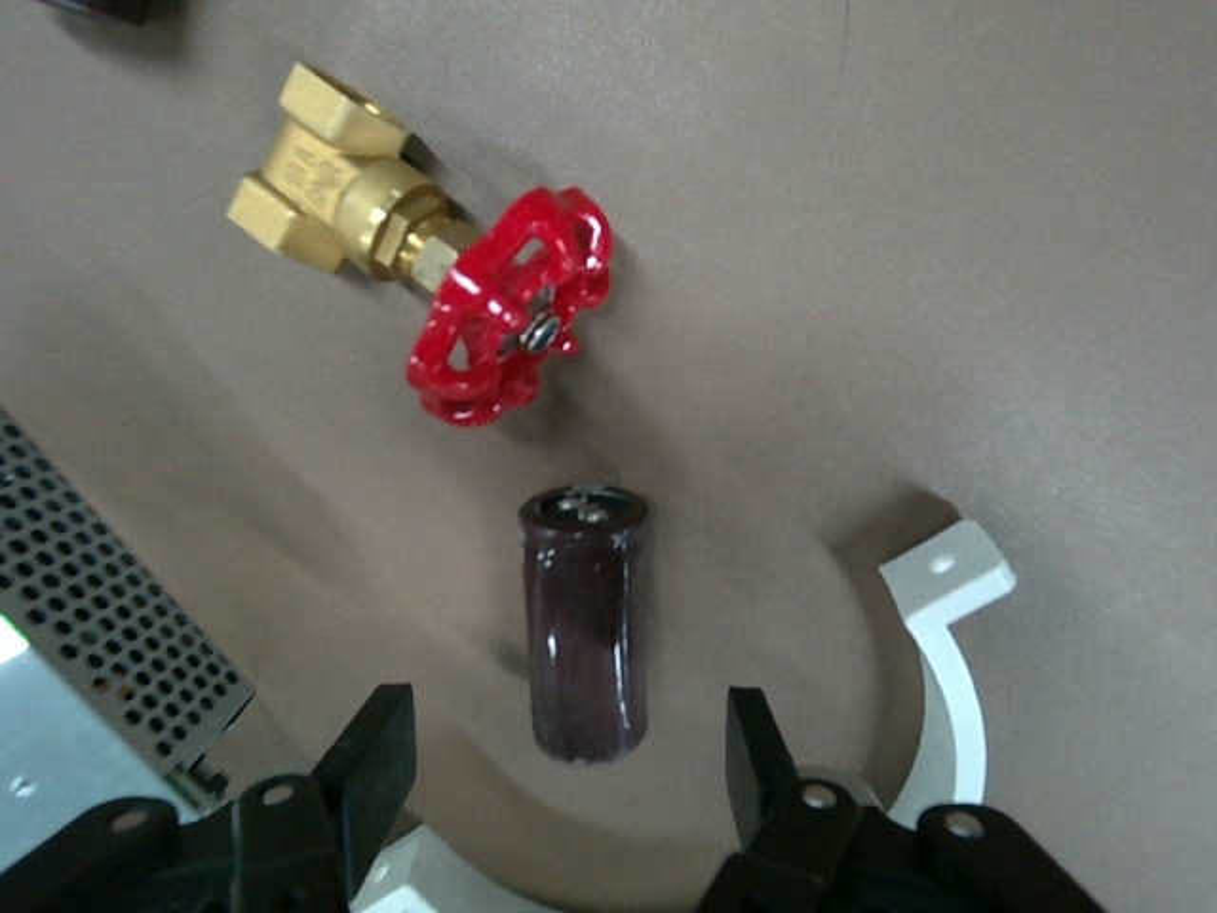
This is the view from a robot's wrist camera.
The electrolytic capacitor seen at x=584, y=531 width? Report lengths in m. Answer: 0.03 m.
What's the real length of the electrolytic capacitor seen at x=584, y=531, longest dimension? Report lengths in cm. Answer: 7 cm.
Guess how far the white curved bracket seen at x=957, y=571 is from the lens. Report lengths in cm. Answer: 17 cm.
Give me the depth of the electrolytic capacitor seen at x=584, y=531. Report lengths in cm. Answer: 16 cm.
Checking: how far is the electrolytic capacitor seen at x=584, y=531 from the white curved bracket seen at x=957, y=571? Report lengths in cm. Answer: 8 cm.
